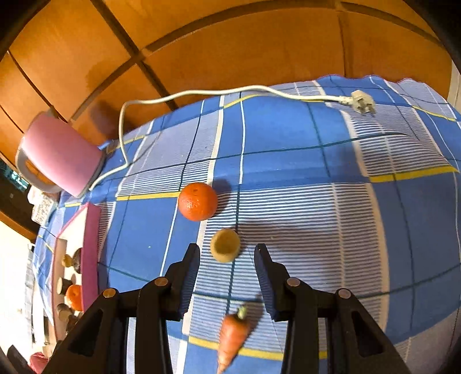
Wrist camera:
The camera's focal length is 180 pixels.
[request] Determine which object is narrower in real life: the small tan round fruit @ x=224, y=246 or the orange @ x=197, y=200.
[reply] small tan round fruit
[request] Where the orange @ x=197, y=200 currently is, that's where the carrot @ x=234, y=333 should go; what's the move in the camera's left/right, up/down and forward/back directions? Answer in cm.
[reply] left: 3.2, up: 9.5, forward: 5.9
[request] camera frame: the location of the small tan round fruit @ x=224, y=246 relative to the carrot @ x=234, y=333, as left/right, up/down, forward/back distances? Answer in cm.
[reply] left: 0.7, up: 5.7, forward: 4.2
